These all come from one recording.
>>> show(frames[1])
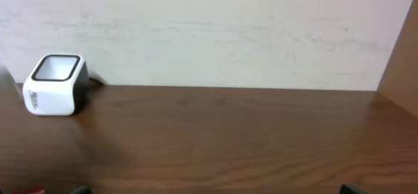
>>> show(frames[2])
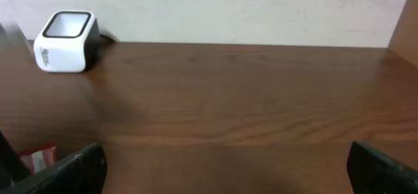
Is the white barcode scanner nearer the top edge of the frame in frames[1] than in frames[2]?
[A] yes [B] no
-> [B]
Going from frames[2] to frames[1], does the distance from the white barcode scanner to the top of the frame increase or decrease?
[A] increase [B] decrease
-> [A]
